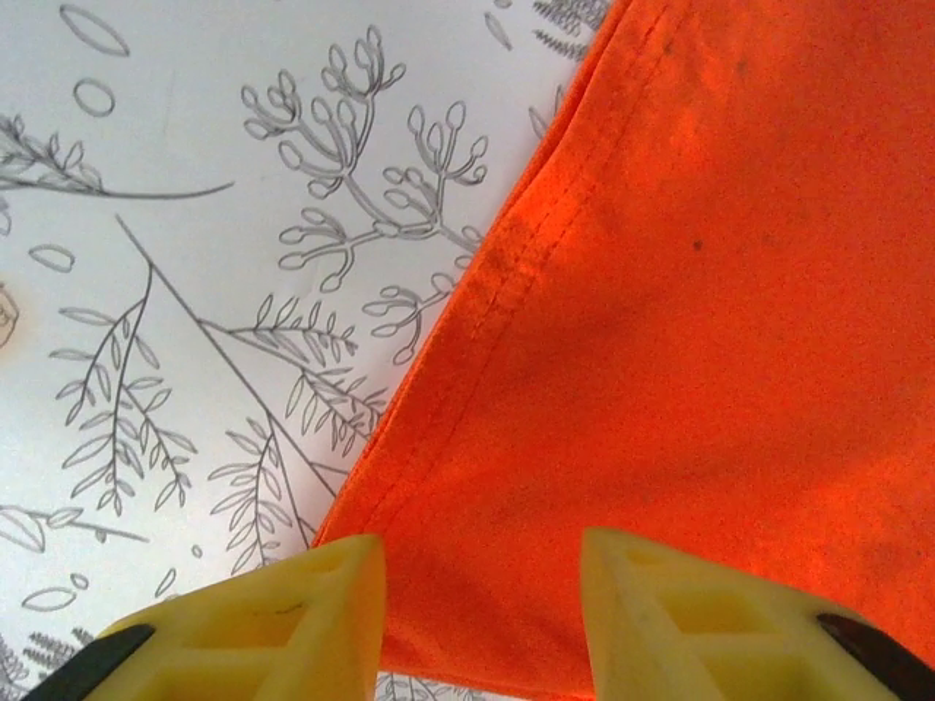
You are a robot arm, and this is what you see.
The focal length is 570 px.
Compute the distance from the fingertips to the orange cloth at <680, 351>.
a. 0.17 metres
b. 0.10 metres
b. 0.10 metres

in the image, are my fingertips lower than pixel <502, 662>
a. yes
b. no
b. no

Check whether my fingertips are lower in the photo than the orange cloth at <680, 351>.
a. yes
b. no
a. yes

